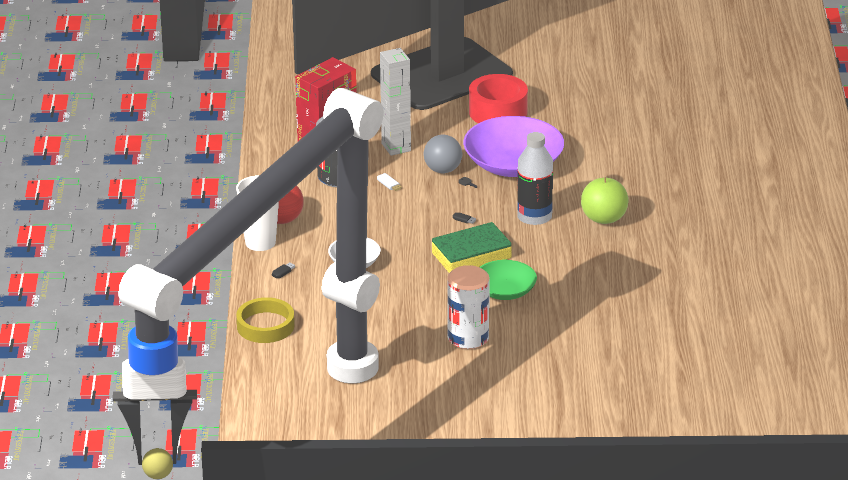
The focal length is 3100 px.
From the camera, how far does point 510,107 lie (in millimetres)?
5452

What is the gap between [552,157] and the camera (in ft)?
17.550

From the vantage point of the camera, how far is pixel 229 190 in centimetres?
641.4

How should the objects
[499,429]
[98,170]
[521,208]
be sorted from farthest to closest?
[98,170] → [521,208] → [499,429]

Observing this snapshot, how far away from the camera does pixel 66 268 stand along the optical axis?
6.182 m

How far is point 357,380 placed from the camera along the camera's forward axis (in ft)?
15.878

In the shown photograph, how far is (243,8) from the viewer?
704.2cm

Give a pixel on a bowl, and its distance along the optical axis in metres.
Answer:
(508, 142), 5.412 metres

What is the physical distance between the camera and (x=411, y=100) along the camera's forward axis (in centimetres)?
553.0

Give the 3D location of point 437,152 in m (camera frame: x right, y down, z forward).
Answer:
(0.023, -0.150, 5.306)

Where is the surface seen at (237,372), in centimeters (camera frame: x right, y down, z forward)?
(-29.3, 20.8, 487.3)

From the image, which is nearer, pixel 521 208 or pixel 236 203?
pixel 236 203

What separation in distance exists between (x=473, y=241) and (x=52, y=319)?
1230 mm

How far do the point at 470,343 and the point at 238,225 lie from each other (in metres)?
0.613

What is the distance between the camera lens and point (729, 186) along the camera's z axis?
17.411ft

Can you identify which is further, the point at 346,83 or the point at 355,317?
the point at 346,83

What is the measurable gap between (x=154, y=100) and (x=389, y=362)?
1959mm

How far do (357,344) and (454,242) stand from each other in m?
0.369

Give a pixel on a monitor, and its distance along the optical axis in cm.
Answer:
(389,23), 548.3 cm
